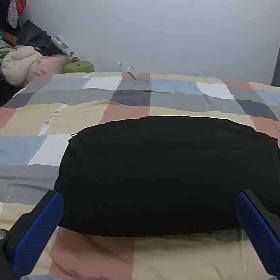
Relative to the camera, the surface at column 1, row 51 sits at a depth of 139.9 centimeters.
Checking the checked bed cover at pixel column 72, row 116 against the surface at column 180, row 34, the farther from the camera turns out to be the surface at column 180, row 34.
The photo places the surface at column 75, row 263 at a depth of 31.5 centimeters.
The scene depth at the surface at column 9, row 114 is 73.0 centimeters.
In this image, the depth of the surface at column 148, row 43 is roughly 179.4 centimeters.
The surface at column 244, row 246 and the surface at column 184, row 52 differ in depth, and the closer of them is the surface at column 244, row 246.
